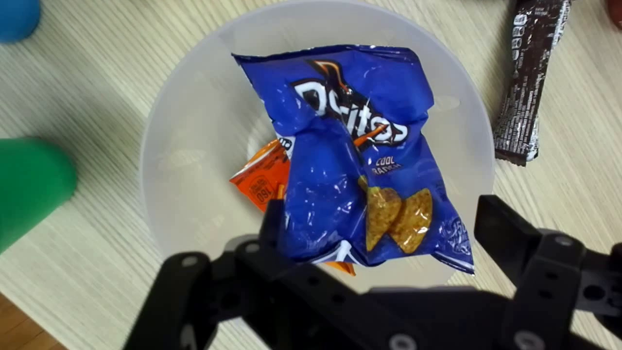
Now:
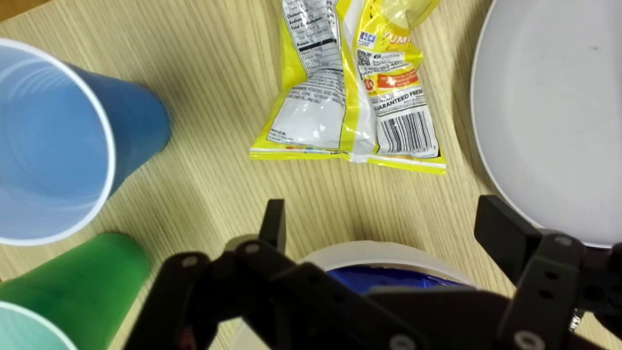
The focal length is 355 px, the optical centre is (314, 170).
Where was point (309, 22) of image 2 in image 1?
out of view
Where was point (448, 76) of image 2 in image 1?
out of view
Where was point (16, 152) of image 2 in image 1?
out of view
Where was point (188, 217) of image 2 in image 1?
[95, 97]
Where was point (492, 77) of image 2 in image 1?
out of view
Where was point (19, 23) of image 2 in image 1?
out of view
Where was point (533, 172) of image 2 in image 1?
out of view
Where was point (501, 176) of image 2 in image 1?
out of view
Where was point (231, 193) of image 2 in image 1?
[131, 55]
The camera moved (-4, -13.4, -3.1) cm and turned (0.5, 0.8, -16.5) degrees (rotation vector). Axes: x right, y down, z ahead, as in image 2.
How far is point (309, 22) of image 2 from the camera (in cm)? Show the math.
Same point in image 1: out of view, so can't triangulate
Depth by eye ≈ 21.9 cm
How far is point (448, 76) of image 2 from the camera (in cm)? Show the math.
Same point in image 1: out of view, so can't triangulate
Depth by eye ≈ 26.6 cm
